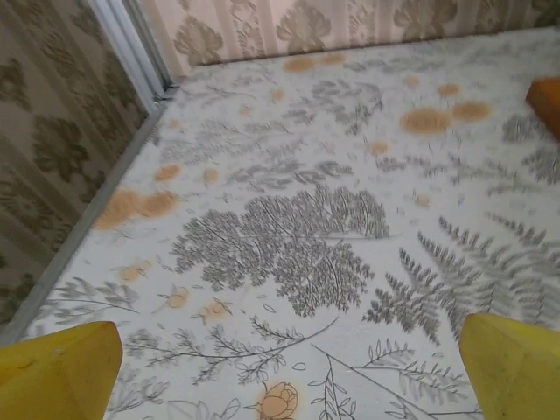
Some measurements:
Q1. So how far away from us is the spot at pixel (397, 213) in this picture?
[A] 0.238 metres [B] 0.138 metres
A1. A

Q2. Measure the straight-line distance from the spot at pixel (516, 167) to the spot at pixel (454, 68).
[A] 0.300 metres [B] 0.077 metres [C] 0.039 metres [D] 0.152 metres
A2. D

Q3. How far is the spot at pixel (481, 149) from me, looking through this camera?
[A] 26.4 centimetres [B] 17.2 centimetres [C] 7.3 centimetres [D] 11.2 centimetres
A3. A

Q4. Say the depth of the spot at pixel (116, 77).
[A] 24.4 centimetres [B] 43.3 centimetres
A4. B

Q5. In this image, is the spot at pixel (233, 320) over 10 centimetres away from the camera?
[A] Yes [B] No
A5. A

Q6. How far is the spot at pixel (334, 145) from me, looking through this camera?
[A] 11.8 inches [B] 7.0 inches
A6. A

